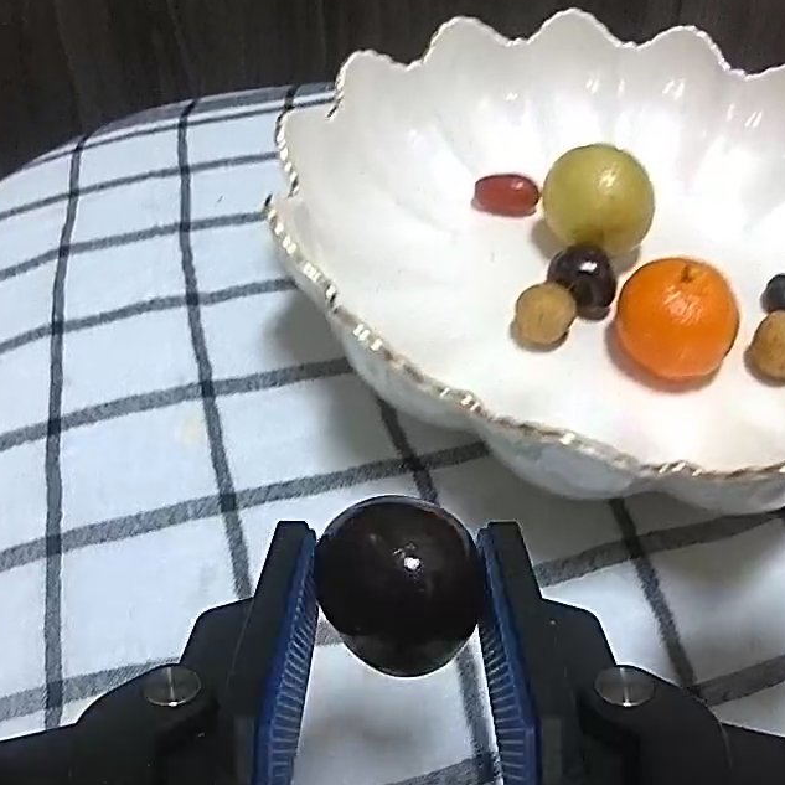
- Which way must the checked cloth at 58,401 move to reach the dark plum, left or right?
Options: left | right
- right
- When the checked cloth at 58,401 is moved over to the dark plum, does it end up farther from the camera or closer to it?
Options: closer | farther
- closer
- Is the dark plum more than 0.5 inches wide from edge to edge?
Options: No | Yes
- Yes
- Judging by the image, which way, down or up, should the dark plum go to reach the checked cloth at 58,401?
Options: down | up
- up
